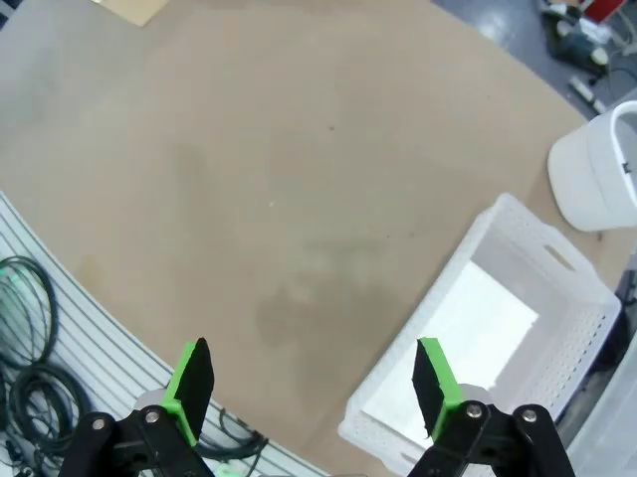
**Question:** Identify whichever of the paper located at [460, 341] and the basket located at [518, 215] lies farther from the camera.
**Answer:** the paper

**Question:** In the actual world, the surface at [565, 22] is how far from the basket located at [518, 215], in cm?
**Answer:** 178.6 cm

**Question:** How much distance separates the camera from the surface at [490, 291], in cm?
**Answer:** 38.9 cm

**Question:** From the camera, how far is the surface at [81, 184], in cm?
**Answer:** 41.1 cm

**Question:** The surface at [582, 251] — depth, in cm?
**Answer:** 38.9 cm

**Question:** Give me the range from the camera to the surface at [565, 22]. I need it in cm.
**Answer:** 125.1 cm

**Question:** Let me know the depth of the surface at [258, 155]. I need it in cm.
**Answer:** 40.6 cm

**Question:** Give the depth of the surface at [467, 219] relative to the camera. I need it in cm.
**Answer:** 39.6 cm

